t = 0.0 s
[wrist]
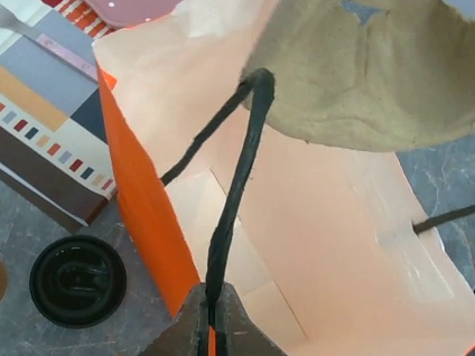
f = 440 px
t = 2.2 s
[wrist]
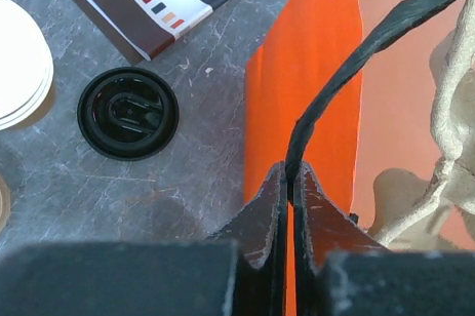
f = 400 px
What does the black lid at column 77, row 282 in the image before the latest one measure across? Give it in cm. 8.8cm.
